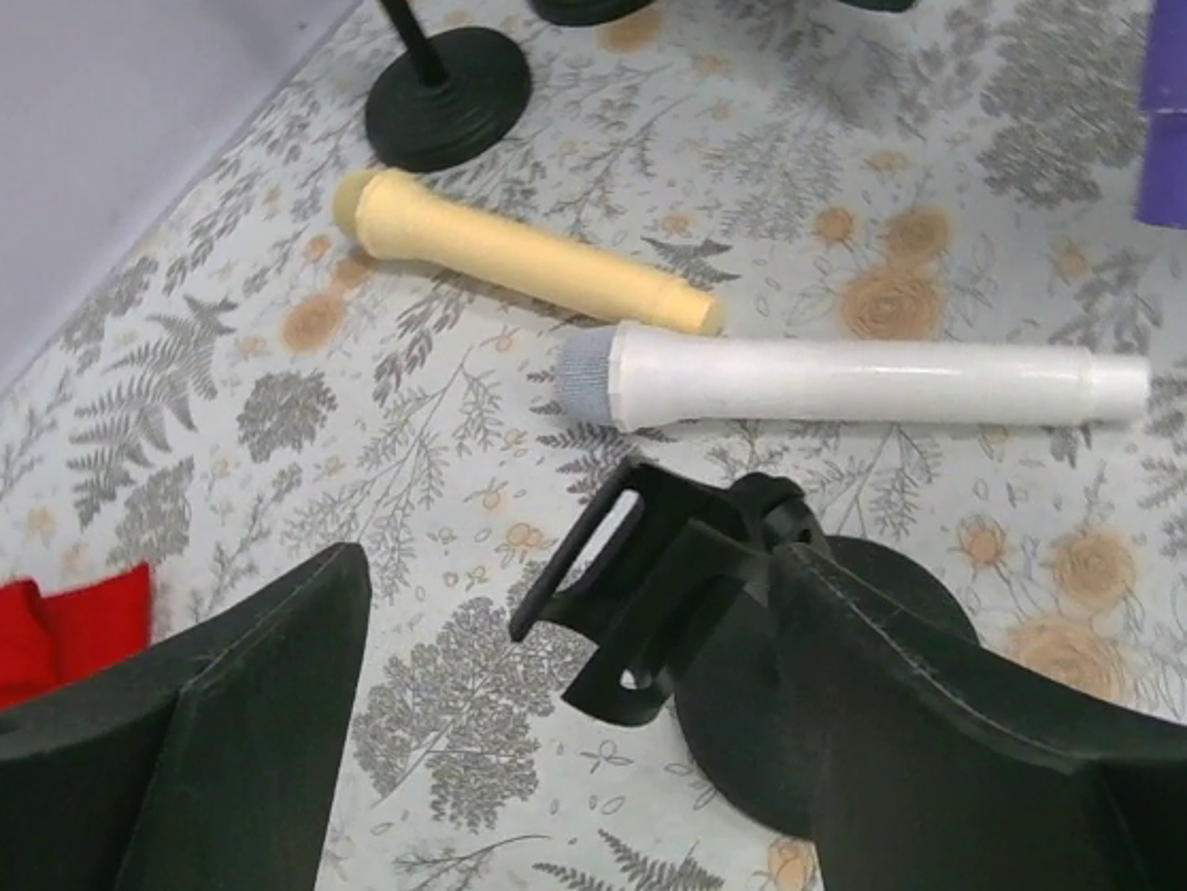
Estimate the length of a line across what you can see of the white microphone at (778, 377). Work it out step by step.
Actual size ≈ 23.1 cm
Endpoints: (556, 377), (1149, 377)
Size in pixels = 1149 − 556 = 593 px
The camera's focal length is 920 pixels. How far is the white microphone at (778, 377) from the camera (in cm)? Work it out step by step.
Distance = focal length × actual size / size in pixels = 920 × 23.1 / 593 = 35.8 cm
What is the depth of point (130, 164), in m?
0.618
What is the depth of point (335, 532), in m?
0.449
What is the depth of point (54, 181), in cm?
58.3
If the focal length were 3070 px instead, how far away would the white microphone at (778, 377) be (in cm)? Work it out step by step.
Distance = focal length × actual size / size in pixels = 3070 × 23.1 / 593 = 119.6 cm
